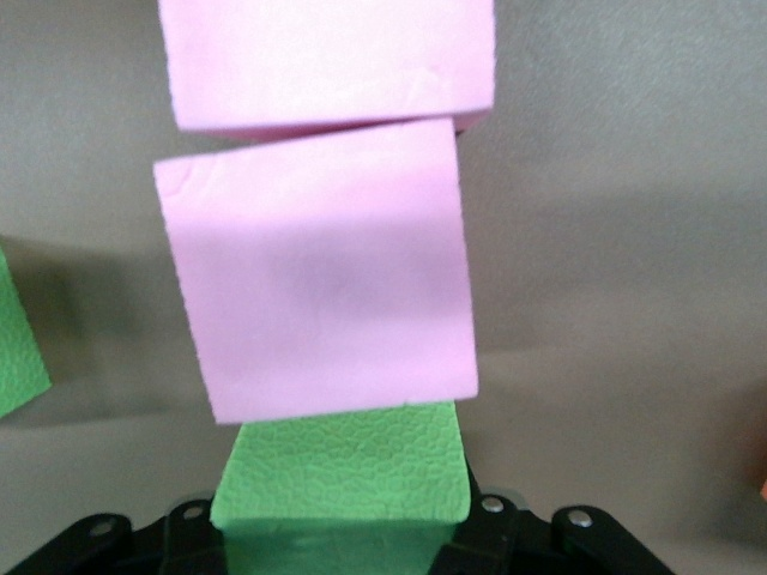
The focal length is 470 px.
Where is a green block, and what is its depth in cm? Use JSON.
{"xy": [25, 380], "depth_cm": 16.3}
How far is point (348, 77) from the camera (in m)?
0.084
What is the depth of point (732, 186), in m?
0.142
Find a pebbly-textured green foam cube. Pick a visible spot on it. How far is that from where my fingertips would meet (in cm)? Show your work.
Where the fingertips would meet: pixel (355, 458), depth ≈ 16.4 cm
Pebbly-textured green foam cube: pixel (342, 491), depth ≈ 10.3 cm
Forward = object depth − fingertip depth = 10.3 − 16.4 = -6.1 cm
Right of the fingertips ≈ 0.1 cm
Down from the fingertips ≈ -1.5 cm
Total distance = √(forward² + right² + down²) = √((-6.1)² + 0.1² + (-1.5)²) = 6.3 cm
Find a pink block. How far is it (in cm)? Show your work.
Location: (261, 68)
Opposite edges: (169, 69), (493, 69)
Apparent size = 493 − 169 = 324 px
Real size ≈ 5.9 cm
Distance from the camera = focal length × real size / apparent size = 470 × 5.9 / 324 = 8.6 cm
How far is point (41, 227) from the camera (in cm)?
15.9
